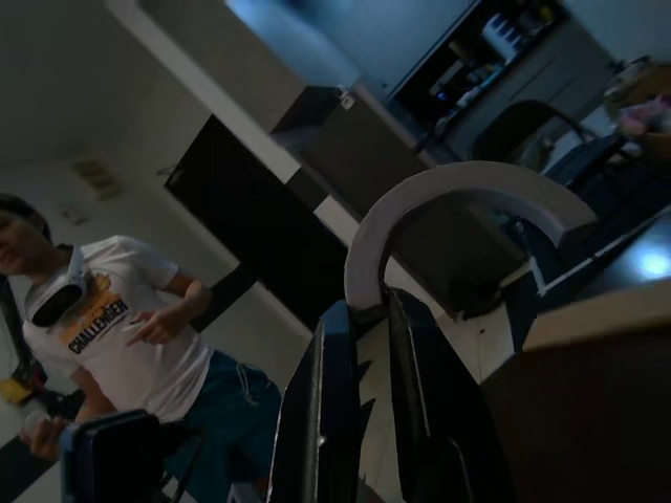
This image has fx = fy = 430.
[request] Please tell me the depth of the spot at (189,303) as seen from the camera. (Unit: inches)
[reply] 44.2 in.
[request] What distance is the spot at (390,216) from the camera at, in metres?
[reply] 0.115 m.
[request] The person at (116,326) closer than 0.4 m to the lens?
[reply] No.
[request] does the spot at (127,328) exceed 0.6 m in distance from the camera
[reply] Yes.
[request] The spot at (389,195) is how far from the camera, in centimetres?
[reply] 12.0 cm.
